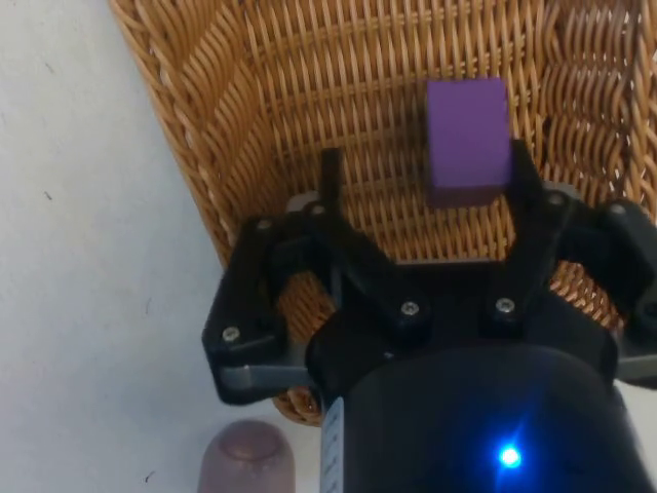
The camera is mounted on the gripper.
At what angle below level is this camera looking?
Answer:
53 degrees
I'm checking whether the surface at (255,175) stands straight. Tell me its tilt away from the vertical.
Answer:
19 degrees
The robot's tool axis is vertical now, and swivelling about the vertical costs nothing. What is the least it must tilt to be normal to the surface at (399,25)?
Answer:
1 degree
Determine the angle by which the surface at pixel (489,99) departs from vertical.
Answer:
37 degrees
